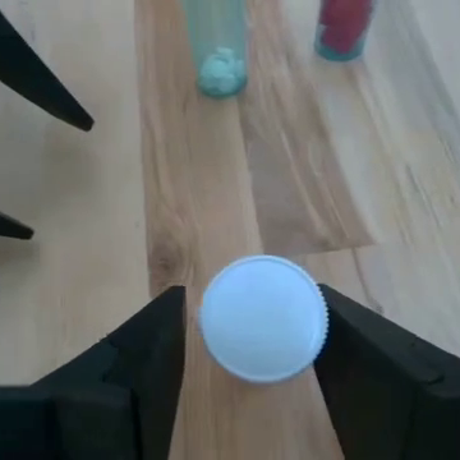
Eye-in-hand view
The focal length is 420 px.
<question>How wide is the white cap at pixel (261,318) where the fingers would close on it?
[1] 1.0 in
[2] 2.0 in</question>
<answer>[1] 1.0 in</answer>
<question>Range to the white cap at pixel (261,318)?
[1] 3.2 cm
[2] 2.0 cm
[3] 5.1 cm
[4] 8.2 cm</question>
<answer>[4] 8.2 cm</answer>
